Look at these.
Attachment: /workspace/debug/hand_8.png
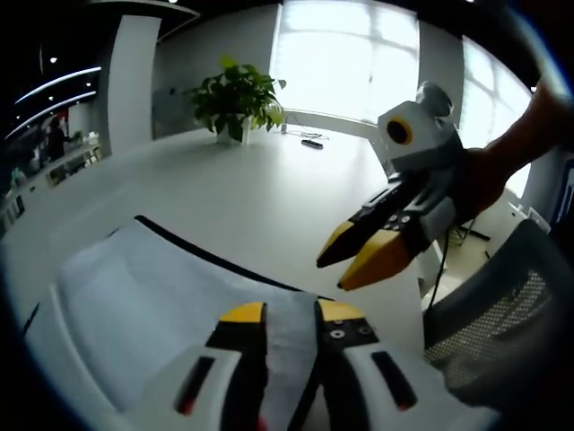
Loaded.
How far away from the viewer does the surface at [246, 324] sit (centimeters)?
approximately 8.2 cm
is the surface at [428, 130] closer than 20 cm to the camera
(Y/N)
Y
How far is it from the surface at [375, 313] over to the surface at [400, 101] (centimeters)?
approximately 233.8 cm
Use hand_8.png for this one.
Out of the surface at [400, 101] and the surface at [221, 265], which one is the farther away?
the surface at [400, 101]
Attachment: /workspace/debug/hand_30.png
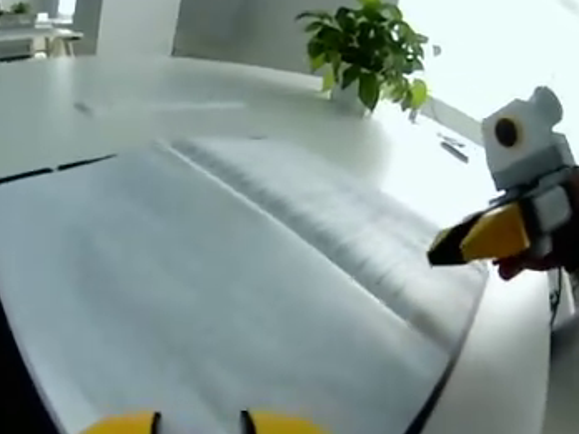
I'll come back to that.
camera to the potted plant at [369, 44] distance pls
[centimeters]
approximately 80.9 cm
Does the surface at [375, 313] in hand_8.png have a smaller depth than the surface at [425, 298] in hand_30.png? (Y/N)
Y
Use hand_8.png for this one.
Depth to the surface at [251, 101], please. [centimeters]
approximately 52.4 cm
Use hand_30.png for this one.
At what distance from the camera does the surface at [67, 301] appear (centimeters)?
approximately 14.1 cm
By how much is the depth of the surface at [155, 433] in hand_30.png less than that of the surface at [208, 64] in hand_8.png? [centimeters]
186.2 cm
